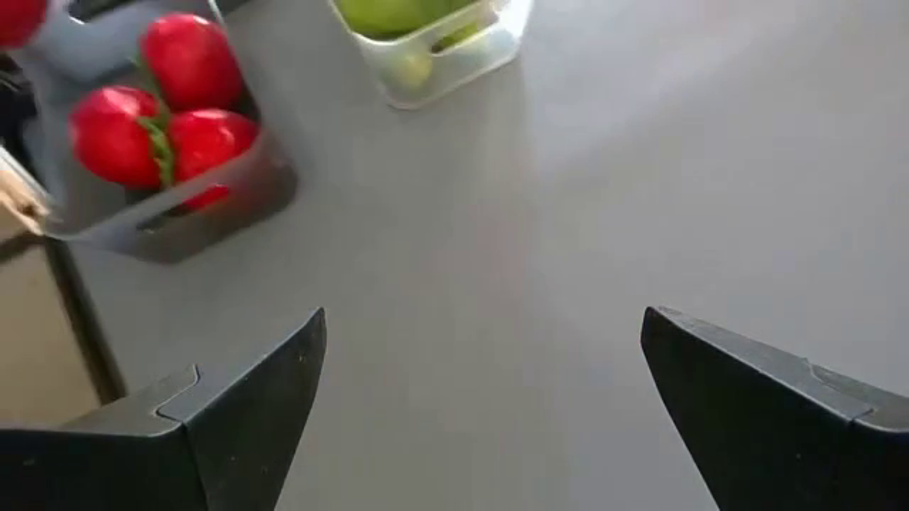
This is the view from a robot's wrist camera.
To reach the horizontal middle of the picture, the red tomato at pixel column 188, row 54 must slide right.
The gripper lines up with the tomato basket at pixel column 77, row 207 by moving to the left.
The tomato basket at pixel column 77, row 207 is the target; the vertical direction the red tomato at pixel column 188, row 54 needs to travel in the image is down.
